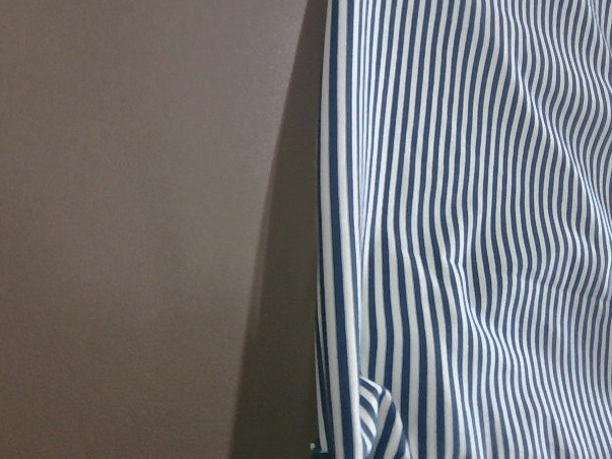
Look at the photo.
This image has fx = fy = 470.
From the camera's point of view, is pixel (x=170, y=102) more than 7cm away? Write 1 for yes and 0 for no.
1

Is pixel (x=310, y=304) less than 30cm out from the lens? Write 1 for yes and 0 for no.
1

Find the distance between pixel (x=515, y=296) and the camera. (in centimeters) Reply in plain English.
21.7cm or so.

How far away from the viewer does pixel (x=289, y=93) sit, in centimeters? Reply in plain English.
That's 17.9cm.

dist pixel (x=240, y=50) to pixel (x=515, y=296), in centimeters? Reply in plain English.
I'd say 16.0cm.

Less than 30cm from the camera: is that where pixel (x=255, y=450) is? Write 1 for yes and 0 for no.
1

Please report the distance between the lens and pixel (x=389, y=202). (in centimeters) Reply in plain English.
19.3cm or so.

